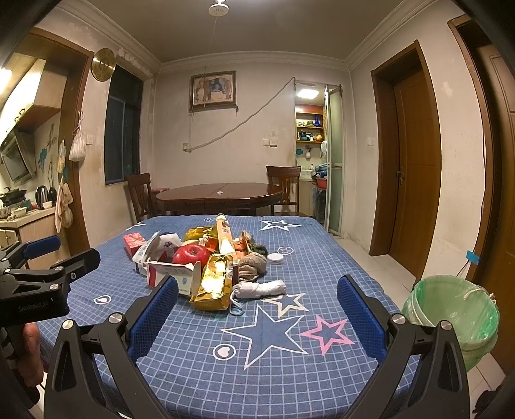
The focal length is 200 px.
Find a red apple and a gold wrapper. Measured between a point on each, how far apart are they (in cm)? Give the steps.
Red apple: pixel (188, 253), depth ≈ 32.2 cm
Gold wrapper: pixel (210, 296), depth ≈ 24.7 cm
Offset in the image plane ≈ 7.0 cm
Depth offset = 32.2 - 24.7 = 7.5 cm
Distance = √(offset in the image plane² + depth offset²) = √(7.0² + 7.5²) = 10.3 cm
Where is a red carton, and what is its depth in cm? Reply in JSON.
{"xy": [135, 240], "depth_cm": 46.0}
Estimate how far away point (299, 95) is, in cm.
277.8
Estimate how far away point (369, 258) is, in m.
2.029
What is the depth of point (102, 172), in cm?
141.5
